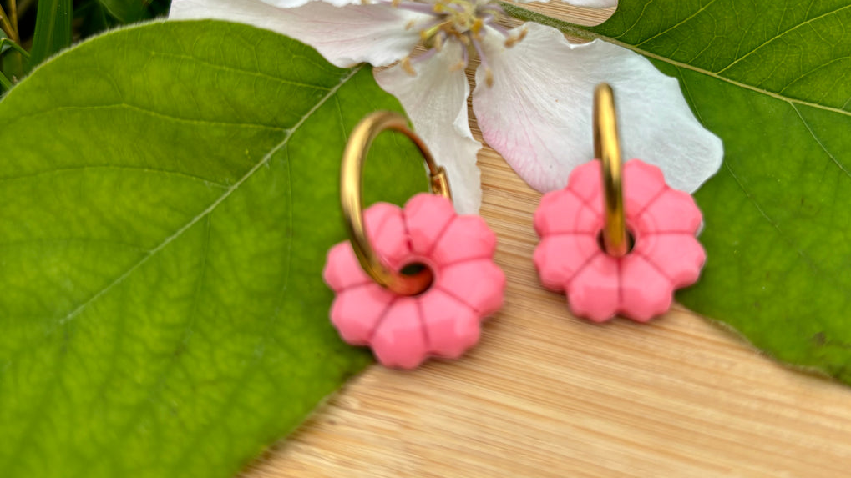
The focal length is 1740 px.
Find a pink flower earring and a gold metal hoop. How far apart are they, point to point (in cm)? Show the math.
Pink flower earring: pixel (409, 264), depth ≈ 15.1 cm
Gold metal hoop: pixel (356, 198), depth ≈ 14.0 cm
Difference across the image ≈ 0.7 cm
Depth difference = 15.1 - 14.0 = 1.1 cm
Distance = √(difference across the image² + depth difference²) = √(0.7² + 1.1²) = 1.3 cm
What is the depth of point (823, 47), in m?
0.154
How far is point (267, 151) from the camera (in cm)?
15.0
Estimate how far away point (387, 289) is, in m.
0.147
